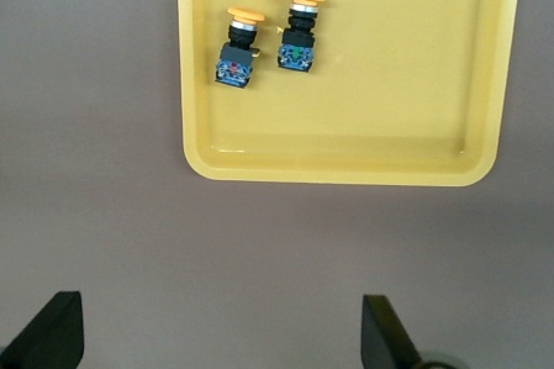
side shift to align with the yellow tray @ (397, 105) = right 16.6 cm
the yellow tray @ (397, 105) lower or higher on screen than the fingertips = higher
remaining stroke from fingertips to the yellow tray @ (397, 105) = 36.6 cm
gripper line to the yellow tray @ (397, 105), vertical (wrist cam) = up 4.7 cm
